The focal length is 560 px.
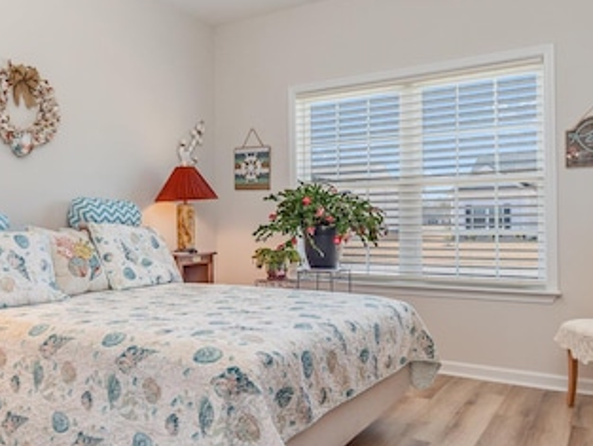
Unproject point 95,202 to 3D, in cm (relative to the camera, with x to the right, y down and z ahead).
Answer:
(-130, -13, 352)

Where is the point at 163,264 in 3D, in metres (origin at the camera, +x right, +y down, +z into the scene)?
(-0.85, 0.27, 3.49)

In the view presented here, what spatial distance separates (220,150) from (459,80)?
2023mm

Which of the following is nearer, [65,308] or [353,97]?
[65,308]

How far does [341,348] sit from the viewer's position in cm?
217

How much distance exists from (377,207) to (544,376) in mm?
1551

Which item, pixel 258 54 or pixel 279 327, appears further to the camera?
pixel 258 54

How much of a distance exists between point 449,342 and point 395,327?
144 cm

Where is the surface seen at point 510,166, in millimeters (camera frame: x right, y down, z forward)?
(1386, -369, 3724)

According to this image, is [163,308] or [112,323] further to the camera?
[163,308]

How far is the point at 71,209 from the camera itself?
3486 millimetres

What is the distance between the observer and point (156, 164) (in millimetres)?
4212

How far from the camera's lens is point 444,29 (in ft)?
12.7

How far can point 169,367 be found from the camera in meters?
1.71

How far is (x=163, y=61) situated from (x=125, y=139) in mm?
775

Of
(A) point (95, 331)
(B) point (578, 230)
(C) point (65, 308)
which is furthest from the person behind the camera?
(B) point (578, 230)

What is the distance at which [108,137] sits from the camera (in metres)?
3.81

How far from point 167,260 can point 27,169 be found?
1010 mm

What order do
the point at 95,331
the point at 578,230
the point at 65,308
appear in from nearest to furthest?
the point at 95,331, the point at 65,308, the point at 578,230

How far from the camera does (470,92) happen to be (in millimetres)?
3845

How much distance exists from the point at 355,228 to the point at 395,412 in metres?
1.22

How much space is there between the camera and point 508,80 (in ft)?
12.2

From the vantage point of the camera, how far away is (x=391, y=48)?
4.06 meters
